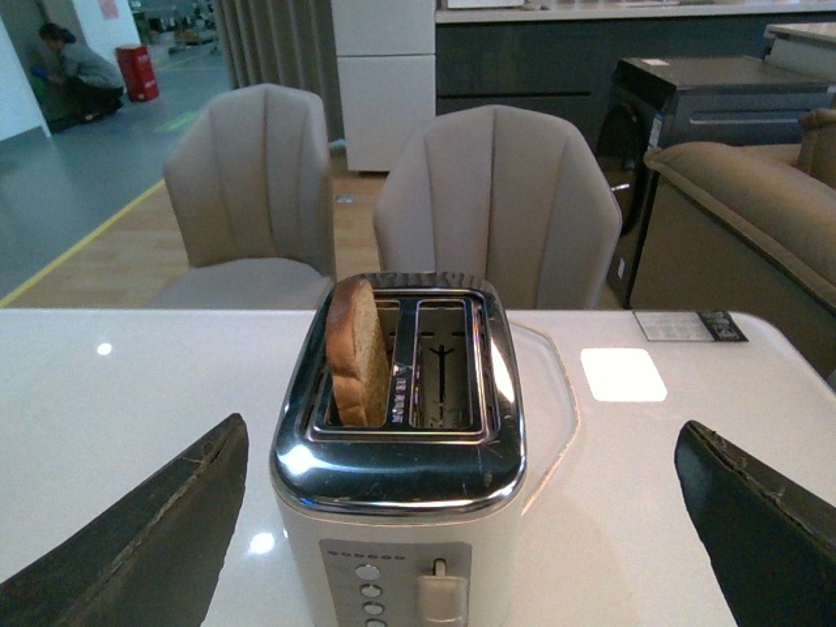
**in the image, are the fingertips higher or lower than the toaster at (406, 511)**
higher

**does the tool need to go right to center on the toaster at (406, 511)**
no

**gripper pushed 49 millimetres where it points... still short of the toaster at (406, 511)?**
yes

